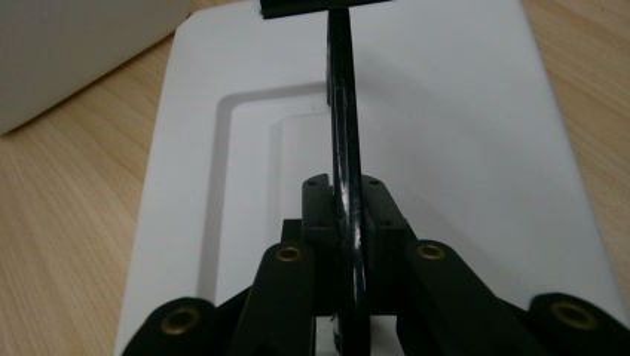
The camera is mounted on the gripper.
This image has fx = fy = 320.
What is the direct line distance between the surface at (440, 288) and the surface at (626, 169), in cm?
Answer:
~13.8 centimeters
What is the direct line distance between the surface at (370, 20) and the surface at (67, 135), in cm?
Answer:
~19.7 centimeters
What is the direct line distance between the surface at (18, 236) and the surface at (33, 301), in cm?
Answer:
~4.1 centimeters
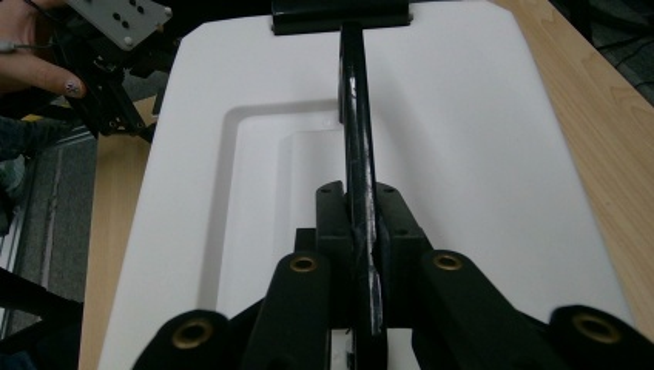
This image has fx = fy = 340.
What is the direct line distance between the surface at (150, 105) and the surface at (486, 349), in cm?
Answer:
~48.1 centimeters
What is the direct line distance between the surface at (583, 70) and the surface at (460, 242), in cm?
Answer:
~37.7 centimeters
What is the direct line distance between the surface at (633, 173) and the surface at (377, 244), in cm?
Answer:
~36.0 centimeters
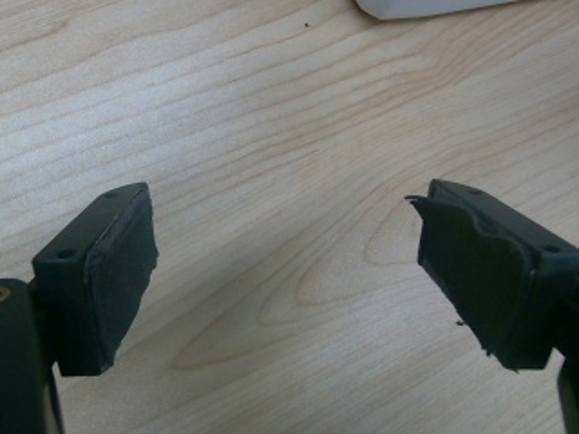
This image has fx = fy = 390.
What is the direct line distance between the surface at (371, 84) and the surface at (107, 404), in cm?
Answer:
~15.3 centimeters
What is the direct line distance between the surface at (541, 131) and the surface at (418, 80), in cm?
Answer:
~5.9 centimeters
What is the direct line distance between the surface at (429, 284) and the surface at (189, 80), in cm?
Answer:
~12.0 centimeters
